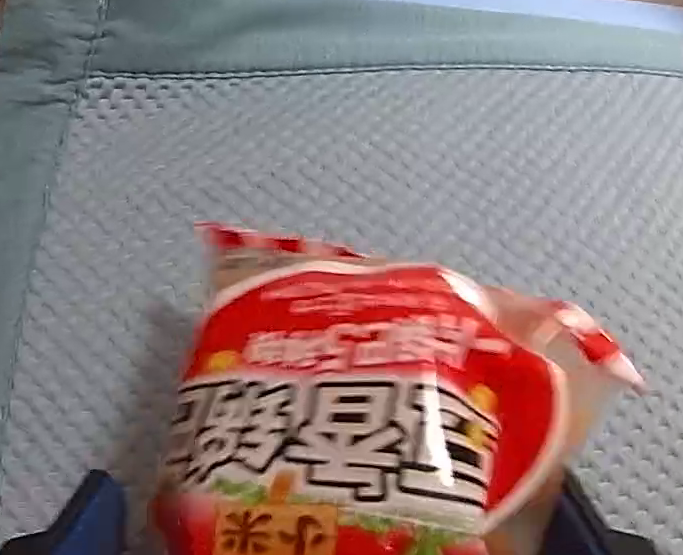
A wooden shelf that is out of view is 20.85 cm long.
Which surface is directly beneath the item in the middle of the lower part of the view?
The packet is above the textured grey mat with the green-blue border.
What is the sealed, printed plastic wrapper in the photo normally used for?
packaging food
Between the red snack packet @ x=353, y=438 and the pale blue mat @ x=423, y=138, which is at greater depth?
the pale blue mat
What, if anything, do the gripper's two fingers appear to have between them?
The gripper's fingers have a red and white packet between them.
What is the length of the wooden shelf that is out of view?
The wooden shelf is 20.85 cm long.
